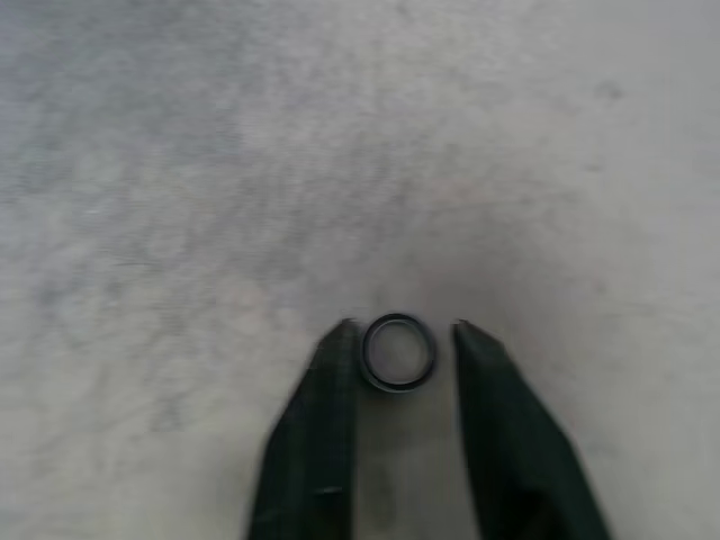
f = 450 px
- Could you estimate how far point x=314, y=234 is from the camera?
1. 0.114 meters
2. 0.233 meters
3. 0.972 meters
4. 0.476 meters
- 1. 0.114 meters
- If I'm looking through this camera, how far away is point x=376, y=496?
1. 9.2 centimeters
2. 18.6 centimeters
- 1. 9.2 centimeters
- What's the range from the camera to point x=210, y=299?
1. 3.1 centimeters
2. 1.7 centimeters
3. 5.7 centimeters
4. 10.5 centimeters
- 4. 10.5 centimeters
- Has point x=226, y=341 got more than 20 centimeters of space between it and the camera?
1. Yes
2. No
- 2. No
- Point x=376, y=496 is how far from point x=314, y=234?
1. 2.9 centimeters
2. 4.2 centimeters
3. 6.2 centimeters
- 3. 6.2 centimeters
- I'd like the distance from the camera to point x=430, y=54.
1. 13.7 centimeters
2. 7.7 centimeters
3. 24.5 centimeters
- 1. 13.7 centimeters
